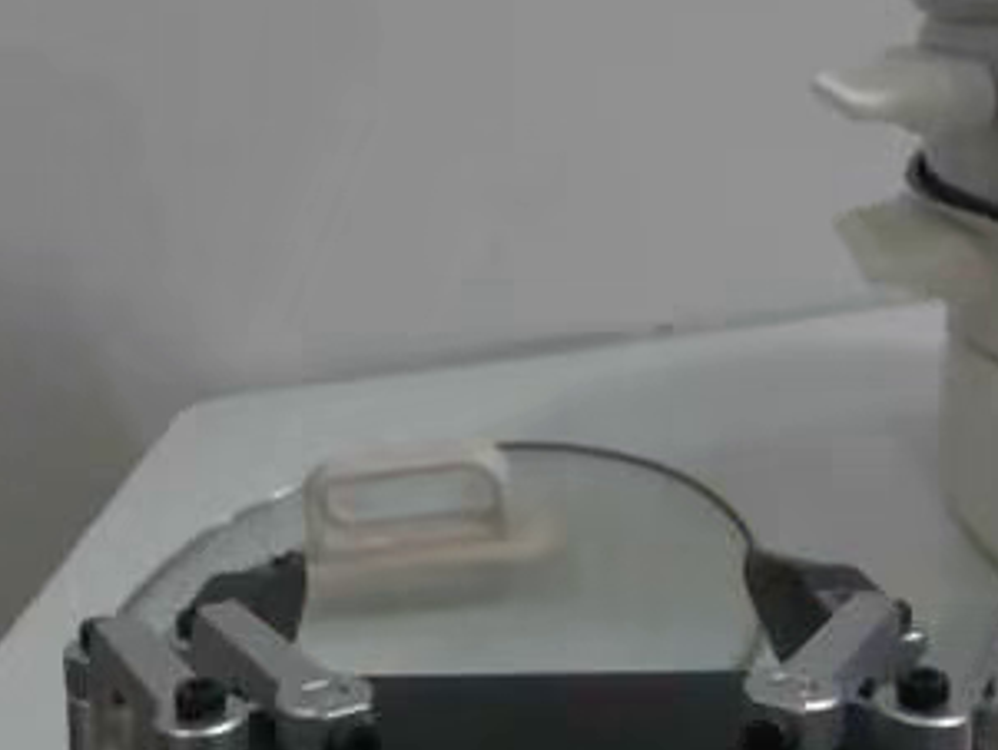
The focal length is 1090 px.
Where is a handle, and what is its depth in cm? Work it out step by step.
Location: (930, 91)
Opposite edges: (844, 73), (992, 110)
Apparent span = sqrt((992 - 844)^2 + (110 - 73)^2) = 153 px
True span: about 5.6 cm
Depth = focal length * true span / apparent span = 1090 * 5.6 / 153 = 39.9 cm
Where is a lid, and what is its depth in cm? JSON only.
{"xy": [515, 559], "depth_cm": 44.5}
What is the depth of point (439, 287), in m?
0.745
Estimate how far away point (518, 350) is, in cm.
75.3
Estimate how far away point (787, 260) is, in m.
0.723
